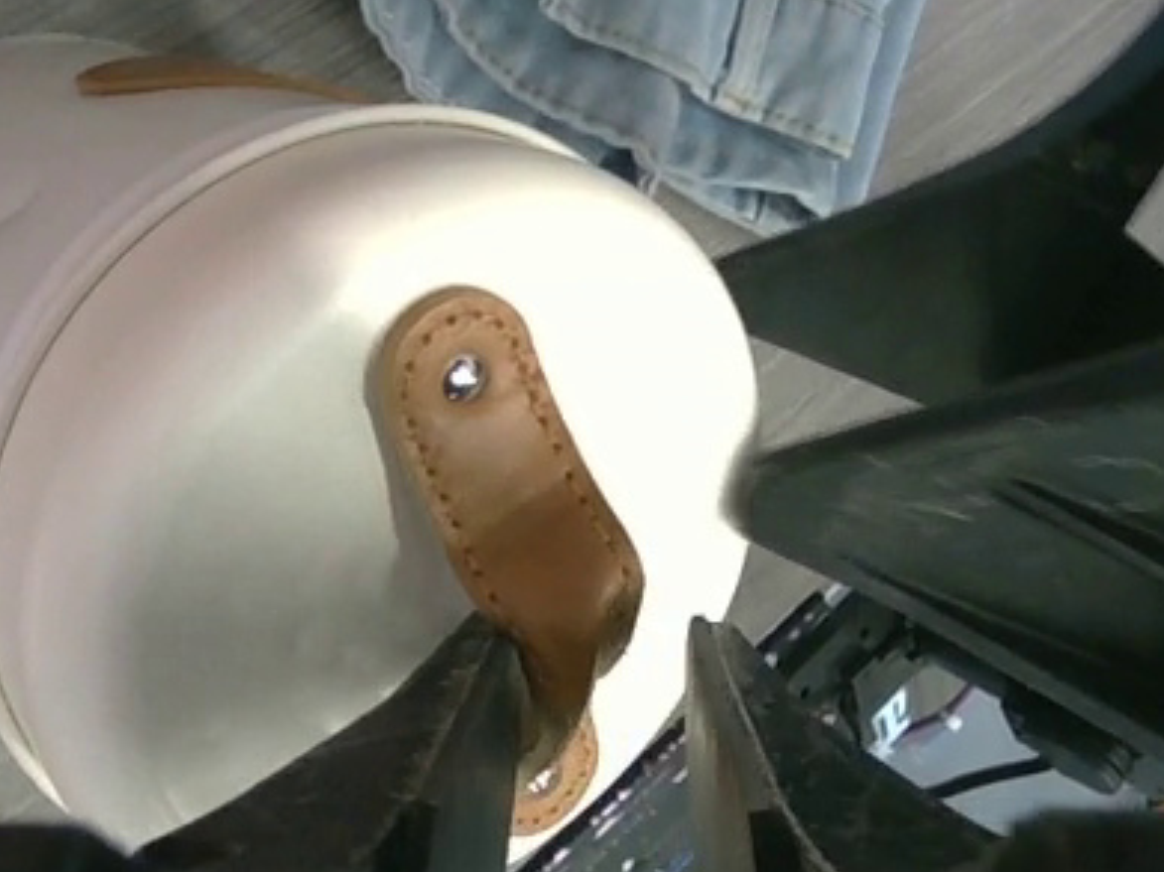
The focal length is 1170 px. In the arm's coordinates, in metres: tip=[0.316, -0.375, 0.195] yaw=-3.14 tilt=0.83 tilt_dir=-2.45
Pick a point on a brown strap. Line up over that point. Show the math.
Brown strap: pixel (540, 552)
Spot straight below the gripper: (594, 629)
Gap right in the image ≈ -0.013 m
Gap up in the image ≈ 0.017 m
Image right, in the arm's axes = (cos(yaw), sin(yaw)) = (cos(-3.14), sin(-3.14)) = (-1.000, -0.002)
Image up, in the arm's axes = (-sin(yaw), cos(yaw)) = (0.002, -1.000)
Move = gap right × image right + gap up × image up = -0.013 × (-1.000, -0.002) + 0.017 × (0.002, -1.000) = (0.013, -0.017) m
Goal = tip + move = (0.316, -0.375) + (0.013, -0.017) = (0.329, -0.392) m
Length of the move = √(0.013² + (-0.017)²) = 0.021 m
Already lined up (within 0.02 m)? 0.021 ≥ 0.02, so no
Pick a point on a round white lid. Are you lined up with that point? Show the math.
Round white lid: pixel (209, 578)
Spot straight below the gripper: (594, 629)
Gap right in the image ≈ -0.044 m
Gap up in the image ≈ 0.017 m
Image right, in the arm's axes = (cos(yaw), sin(yaw)) = (cos(-3.14), sin(-3.14)) = (-1.000, -0.002)
Image up, in the arm's axes = (-sin(yaw), cos(yaw)) = (0.002, -1.000)
Move = gap right × image right + gap up × image up = -0.044 × (-1.000, -0.002) + 0.017 × (0.002, -1.000) = (0.044, -0.017) m
Goal = tip + move = (0.316, -0.375) + (0.044, -0.017) = (0.360, -0.392) m
Length of the move = √(0.044² + (-0.017)²) = 0.047 m
Lined up (within 0.02 m)? 0.047 ≥ 0.02, so no
